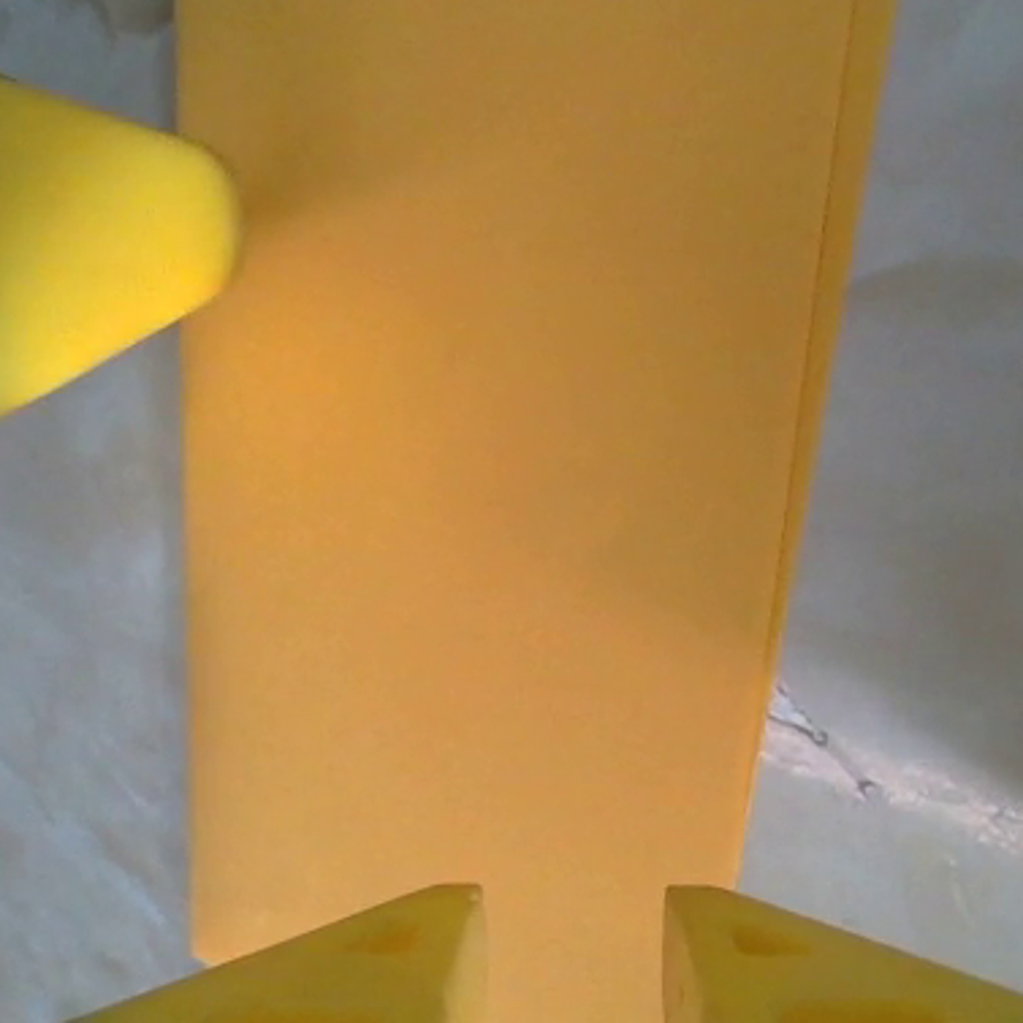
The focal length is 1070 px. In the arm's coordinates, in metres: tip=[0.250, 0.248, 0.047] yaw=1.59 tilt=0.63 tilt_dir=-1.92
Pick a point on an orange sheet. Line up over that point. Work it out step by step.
Orange sheet: pixel (535, 123)
Spot straight below the gripper: (757, 775)
Offset right in the picture ≈ -0.030 m
Offset up in the picture ≈ 0.074 m
Picture right, in the arm's axes = (cos(yaw), sin(yaw)) = (cos(1.59), sin(1.59)) = (-0.019, 1.000)
Picture up, in the arm's axes = (-sin(yaw), cos(yaw)) = (-1.000, -0.019)
Move = offset right * picture right + offset up * picture up = -0.030 * (-0.019, 1.000) + 0.074 * (-1.000, -0.019) = (-0.073, -0.031) m
New position = tip + move = (0.250, 0.248) + (-0.073, -0.031) = (0.177, 0.217) m
Distance to move = sqrt((-0.073)^2 + (-0.031)^2) = 0.079 m
Lined up before the move (within 0.02 m)? 0.079 >= 0.02, so no
